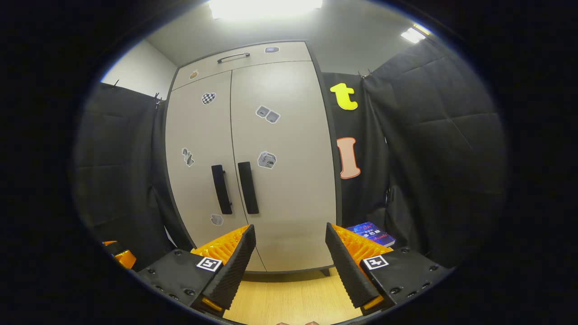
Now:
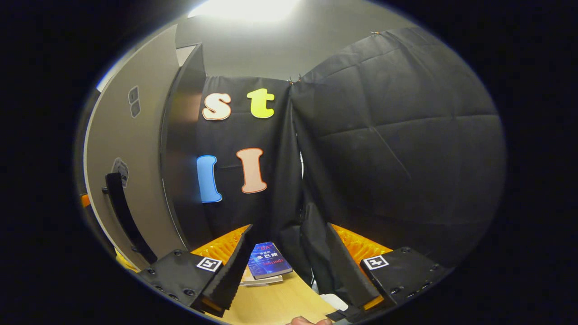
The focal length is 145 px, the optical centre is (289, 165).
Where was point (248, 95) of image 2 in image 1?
[331, 89]
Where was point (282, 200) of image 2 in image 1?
[373, 184]
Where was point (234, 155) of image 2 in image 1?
[335, 144]
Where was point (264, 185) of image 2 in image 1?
[358, 170]
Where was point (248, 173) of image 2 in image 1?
[345, 160]
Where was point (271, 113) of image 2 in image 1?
[355, 105]
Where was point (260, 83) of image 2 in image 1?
[337, 78]
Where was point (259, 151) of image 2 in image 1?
[353, 140]
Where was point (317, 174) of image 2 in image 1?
[405, 159]
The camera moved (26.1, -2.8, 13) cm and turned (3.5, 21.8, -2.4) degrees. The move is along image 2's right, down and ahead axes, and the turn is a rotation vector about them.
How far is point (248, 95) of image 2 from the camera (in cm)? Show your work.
In image 1: (331, 89)
Lens distortion: too large to triangulate
Depth by eye ≈ 88.8 cm
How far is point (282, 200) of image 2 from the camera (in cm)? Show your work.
In image 1: (373, 184)
Lens distortion: too large to triangulate
Depth by eye ≈ 94.0 cm
